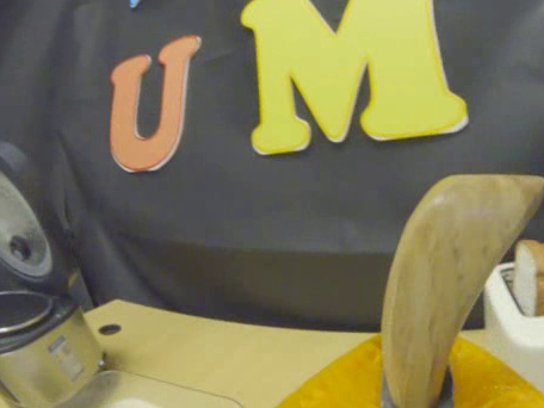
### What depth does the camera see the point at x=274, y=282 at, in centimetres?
67.6 centimetres

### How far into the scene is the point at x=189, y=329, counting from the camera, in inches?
29.6 inches

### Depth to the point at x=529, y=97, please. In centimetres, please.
37.7 centimetres

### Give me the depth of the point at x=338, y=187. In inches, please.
22.5 inches

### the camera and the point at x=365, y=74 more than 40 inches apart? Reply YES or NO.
NO

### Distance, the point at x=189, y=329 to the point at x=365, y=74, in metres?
0.625 metres

